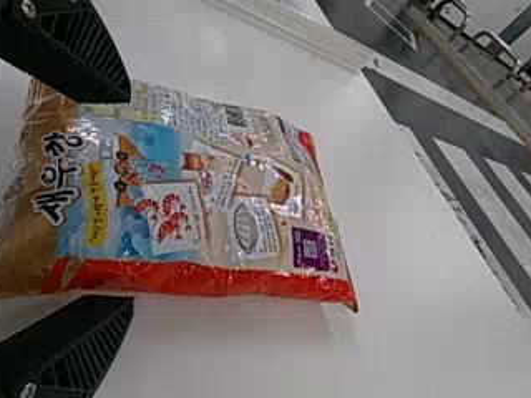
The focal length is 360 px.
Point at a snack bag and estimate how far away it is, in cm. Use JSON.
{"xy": [166, 199], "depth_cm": 18.9}
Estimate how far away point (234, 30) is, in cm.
49.1
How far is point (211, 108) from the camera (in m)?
0.26
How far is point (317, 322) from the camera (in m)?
0.26
